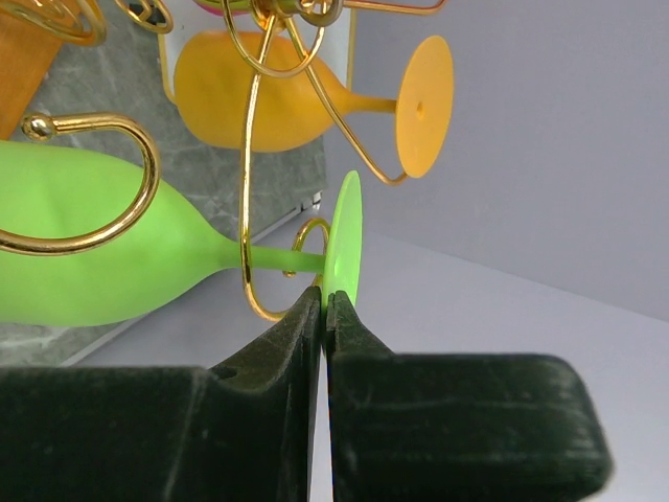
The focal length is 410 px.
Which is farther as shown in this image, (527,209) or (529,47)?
(527,209)

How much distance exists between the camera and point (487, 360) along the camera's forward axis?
35mm

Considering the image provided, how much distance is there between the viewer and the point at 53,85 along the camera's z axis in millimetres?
367

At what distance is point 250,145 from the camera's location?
0.15m

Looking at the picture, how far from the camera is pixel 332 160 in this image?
72.4 centimetres

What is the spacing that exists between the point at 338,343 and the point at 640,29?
0.49m

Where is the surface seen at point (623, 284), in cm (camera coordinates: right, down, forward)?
(35.7, 4.7, 51.6)

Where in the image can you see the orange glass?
[252,105]

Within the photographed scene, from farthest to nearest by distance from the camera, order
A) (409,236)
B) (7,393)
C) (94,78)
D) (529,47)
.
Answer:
(409,236) → (529,47) → (94,78) → (7,393)

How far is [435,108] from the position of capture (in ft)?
0.79

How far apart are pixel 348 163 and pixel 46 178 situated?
58.0 centimetres

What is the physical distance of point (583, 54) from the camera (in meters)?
0.44

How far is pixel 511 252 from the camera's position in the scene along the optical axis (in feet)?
1.93

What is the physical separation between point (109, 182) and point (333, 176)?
59.4cm

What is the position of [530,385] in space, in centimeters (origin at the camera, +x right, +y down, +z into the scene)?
(1.5, 1.1, 3.4)

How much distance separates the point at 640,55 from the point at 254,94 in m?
0.45

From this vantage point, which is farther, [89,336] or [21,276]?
[89,336]

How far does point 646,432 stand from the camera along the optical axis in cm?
39.2
